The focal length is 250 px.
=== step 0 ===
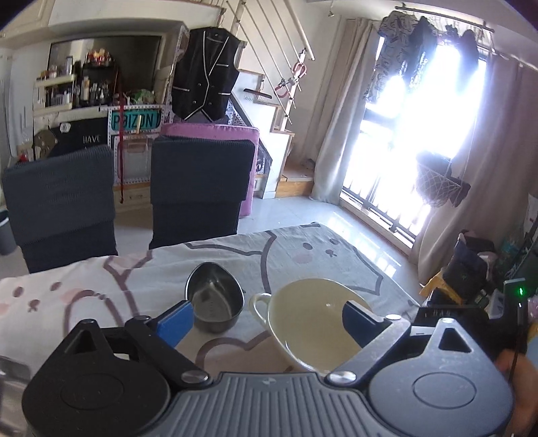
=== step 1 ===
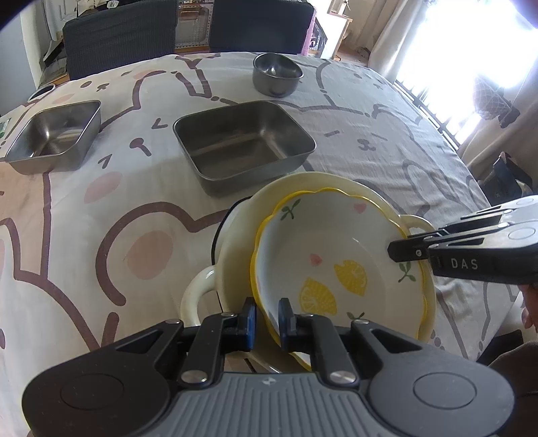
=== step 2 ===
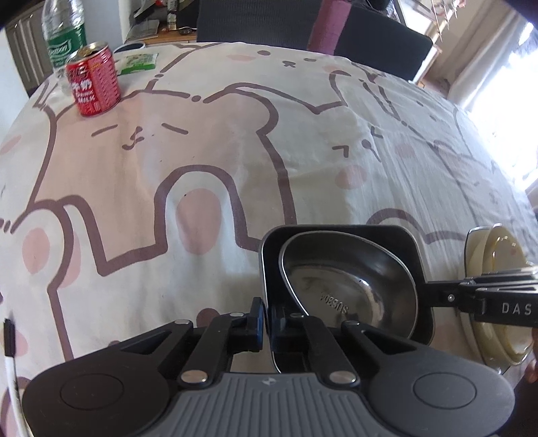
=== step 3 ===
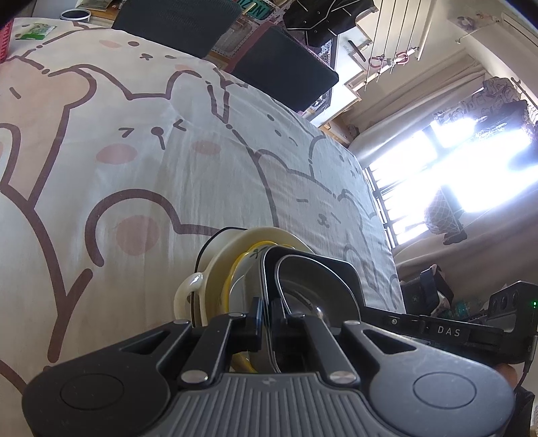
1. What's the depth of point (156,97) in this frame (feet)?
1.0 feet.
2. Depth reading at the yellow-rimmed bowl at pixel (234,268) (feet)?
0.7 feet.
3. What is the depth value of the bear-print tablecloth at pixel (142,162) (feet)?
0.9 feet.
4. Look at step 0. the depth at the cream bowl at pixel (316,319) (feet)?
1.2 feet.
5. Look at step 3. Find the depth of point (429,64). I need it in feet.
6.2 feet.
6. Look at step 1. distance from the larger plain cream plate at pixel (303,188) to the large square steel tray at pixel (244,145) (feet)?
0.5 feet.
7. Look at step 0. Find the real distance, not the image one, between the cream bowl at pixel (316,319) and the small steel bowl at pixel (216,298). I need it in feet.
0.5 feet.
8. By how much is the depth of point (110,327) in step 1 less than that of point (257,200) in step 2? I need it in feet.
0.2 feet.
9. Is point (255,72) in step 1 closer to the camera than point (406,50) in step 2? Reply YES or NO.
YES.
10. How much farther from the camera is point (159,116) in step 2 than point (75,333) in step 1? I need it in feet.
0.3 feet.
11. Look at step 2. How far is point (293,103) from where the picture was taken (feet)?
1.0 feet.
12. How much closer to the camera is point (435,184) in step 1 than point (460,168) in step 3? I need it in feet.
5.1 feet.
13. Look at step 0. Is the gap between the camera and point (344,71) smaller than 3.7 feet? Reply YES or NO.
NO.
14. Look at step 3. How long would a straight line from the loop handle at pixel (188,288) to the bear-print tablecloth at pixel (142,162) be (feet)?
0.6 feet.
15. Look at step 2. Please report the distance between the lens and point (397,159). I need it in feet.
1.0 feet.
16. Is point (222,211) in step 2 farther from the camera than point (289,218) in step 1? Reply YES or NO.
YES.
